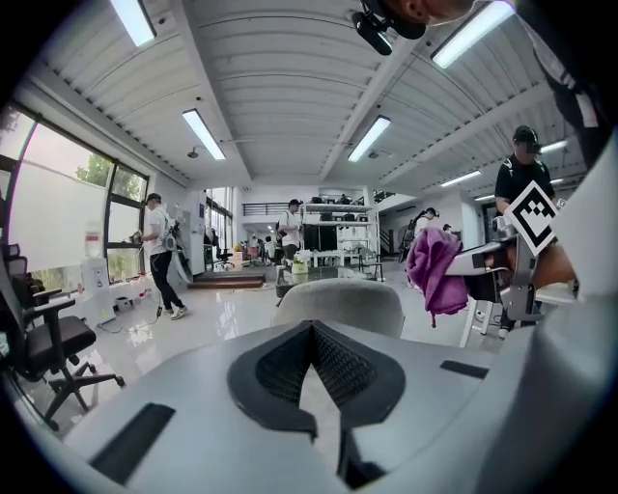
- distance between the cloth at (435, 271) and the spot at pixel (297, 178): 4.25 metres.
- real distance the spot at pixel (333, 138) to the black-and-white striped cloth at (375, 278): Not visible.
